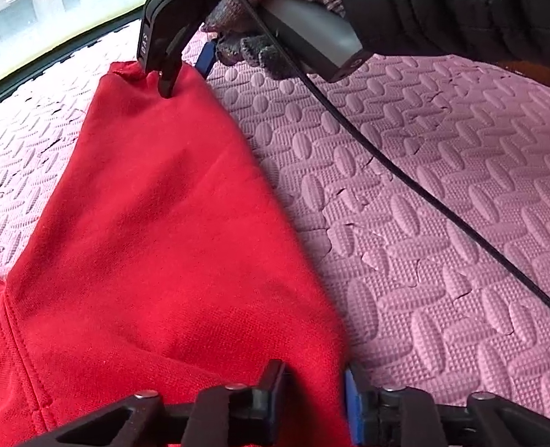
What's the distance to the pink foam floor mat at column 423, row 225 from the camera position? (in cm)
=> approximately 23.0 centimetres
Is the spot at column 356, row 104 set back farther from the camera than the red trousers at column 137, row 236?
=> yes
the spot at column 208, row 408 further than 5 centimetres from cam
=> yes
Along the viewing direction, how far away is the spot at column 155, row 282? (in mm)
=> approximately 204 millimetres
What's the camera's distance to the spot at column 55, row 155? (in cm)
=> approximately 35.4 centimetres
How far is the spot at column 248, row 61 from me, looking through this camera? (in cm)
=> approximately 25.5 centimetres
